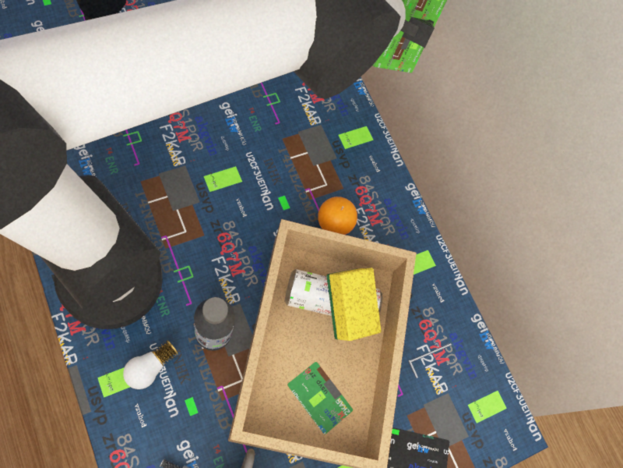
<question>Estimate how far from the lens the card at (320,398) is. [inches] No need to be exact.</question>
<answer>33 inches</answer>
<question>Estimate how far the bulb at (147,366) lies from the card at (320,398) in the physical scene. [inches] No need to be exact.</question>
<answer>9 inches</answer>
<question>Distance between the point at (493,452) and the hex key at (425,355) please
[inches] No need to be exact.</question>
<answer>6 inches</answer>
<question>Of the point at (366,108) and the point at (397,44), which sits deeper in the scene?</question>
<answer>the point at (366,108)</answer>
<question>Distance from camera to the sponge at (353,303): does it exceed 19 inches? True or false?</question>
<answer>true</answer>
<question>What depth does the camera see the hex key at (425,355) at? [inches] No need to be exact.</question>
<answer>35 inches</answer>
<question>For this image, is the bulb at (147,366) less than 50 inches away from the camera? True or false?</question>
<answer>true</answer>
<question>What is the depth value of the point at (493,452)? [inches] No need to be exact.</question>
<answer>34 inches</answer>
